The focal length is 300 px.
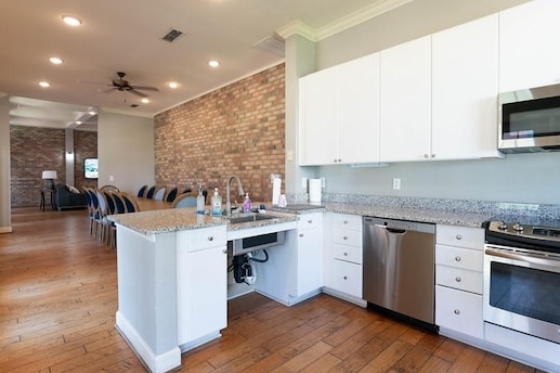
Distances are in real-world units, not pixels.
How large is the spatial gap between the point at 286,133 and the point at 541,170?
2283 millimetres

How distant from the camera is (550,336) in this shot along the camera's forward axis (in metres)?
1.79

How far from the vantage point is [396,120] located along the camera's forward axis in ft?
8.82

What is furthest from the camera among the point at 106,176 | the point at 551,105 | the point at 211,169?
the point at 106,176

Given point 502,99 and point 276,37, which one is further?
point 276,37

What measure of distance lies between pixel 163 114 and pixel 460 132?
274 inches

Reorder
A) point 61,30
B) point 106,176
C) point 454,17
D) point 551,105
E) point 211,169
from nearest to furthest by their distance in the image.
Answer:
1. point 551,105
2. point 454,17
3. point 61,30
4. point 211,169
5. point 106,176

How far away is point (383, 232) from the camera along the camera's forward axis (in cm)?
254

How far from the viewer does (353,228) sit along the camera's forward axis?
2.78m

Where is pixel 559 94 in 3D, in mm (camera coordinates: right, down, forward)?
(1701, -558, 1876)

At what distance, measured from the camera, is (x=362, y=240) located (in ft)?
8.87

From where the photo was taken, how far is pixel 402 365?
6.43 feet

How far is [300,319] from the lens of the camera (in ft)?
8.43

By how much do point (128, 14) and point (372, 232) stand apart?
3.23 m

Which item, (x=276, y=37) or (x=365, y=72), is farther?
(x=276, y=37)

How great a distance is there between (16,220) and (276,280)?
821cm

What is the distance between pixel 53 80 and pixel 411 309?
20.8ft

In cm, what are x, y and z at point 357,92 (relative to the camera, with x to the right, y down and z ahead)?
(75, -90, 293)

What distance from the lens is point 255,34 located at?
3.59 m

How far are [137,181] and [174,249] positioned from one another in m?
6.62

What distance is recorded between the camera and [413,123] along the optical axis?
102 inches

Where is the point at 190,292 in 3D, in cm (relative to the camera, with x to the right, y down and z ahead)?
(-60, 70, 201)

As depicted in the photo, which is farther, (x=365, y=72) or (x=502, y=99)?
(x=365, y=72)
